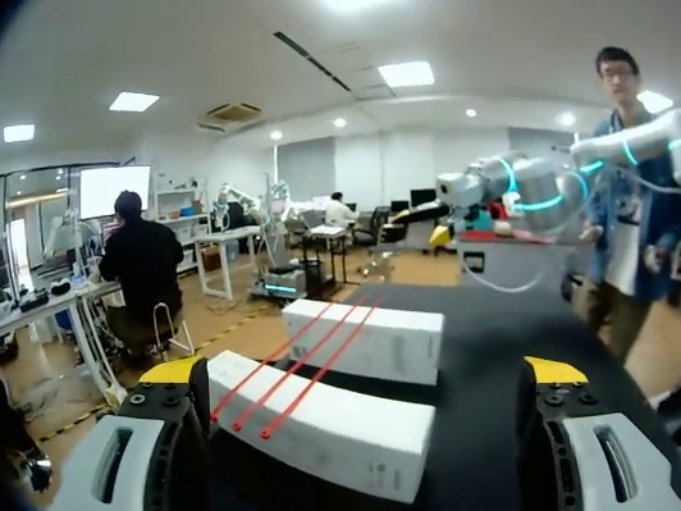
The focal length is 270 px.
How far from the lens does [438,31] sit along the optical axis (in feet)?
5.62

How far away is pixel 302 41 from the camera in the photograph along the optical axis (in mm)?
1968

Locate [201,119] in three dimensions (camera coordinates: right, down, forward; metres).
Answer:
(-2.320, -2.162, 3.605)

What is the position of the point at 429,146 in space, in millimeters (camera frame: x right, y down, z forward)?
(1662, -2071, 4659)

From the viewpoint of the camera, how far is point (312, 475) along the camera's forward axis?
0.24 m

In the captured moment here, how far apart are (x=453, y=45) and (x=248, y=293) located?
3640 millimetres

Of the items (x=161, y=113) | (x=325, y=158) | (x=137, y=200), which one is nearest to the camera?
(x=137, y=200)

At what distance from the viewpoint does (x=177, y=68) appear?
6.480 ft

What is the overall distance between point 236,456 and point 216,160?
560.5cm

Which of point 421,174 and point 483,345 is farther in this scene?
point 421,174

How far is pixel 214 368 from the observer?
297 mm

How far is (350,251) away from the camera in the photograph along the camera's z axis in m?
5.26

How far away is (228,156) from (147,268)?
4.67 metres

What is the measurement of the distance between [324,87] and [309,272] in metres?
2.43

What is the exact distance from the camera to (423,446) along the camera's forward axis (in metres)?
0.18

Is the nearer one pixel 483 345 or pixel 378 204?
pixel 483 345

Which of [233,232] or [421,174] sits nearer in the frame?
[233,232]

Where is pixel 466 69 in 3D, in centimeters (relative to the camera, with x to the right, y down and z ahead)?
(145.0, -221.7, 240.9)

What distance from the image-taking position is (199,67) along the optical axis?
6.833 ft

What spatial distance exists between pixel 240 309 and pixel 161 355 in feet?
4.42

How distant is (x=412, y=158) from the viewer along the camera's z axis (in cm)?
487.8

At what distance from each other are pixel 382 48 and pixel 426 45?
0.46m

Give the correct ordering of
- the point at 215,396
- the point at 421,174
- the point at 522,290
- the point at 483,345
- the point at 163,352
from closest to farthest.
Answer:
the point at 215,396
the point at 483,345
the point at 522,290
the point at 163,352
the point at 421,174
